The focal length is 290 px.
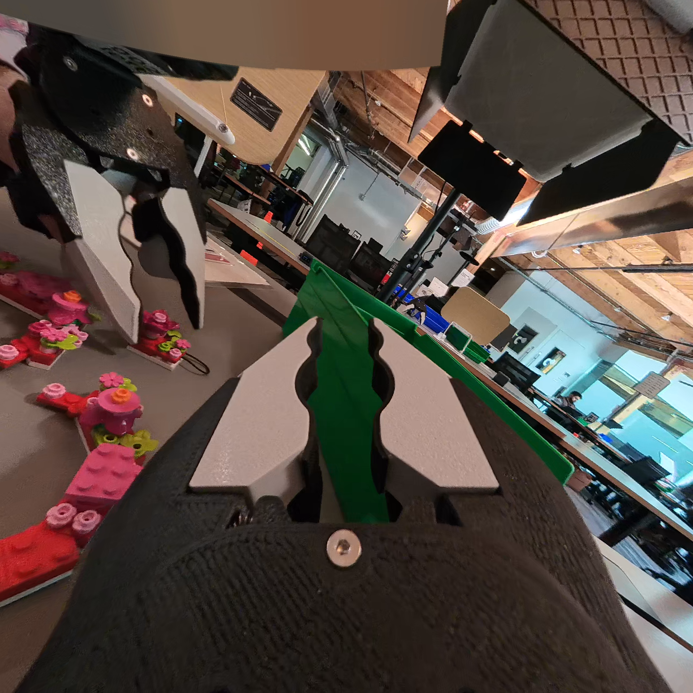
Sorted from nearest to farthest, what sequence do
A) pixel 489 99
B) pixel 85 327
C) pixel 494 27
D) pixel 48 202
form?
pixel 48 202
pixel 85 327
pixel 494 27
pixel 489 99

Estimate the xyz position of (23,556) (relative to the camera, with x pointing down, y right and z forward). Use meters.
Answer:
(0.066, -0.101, 0.091)

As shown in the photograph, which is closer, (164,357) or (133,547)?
(133,547)

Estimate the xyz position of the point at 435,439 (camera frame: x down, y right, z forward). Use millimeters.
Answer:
(24, 23, 74)

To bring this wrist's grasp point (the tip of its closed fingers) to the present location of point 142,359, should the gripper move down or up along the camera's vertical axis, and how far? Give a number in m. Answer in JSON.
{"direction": "down", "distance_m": 0.022}

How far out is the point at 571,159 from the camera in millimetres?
387

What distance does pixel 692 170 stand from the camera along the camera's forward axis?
7.504ft

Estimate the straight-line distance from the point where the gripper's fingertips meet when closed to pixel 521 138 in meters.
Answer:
0.452

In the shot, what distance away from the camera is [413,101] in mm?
4819

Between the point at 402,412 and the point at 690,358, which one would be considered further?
the point at 690,358

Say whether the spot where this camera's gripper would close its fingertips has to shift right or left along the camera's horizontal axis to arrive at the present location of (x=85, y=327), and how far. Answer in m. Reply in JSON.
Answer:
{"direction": "left", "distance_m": 0.175}

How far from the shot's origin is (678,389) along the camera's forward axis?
4.628m

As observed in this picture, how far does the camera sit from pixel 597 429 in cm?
481.0

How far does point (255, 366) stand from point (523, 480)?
0.272 feet

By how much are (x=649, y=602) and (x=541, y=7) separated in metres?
0.813

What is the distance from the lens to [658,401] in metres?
4.725

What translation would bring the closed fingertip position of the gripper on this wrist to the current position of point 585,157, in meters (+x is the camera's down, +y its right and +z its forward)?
(-0.229, 0.306, 0.219)

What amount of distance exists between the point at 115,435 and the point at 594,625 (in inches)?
6.68

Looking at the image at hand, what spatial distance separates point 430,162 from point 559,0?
286 millimetres

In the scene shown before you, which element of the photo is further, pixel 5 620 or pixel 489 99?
pixel 489 99

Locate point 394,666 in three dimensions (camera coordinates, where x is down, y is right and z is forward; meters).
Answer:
(0.042, 0.006, 0.038)

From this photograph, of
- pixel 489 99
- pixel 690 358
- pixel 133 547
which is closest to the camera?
pixel 133 547

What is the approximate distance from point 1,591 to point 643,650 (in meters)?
0.150

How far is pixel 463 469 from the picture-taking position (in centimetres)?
6.7

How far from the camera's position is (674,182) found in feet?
8.105

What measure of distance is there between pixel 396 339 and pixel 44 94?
209 millimetres

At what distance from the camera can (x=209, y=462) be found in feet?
0.226
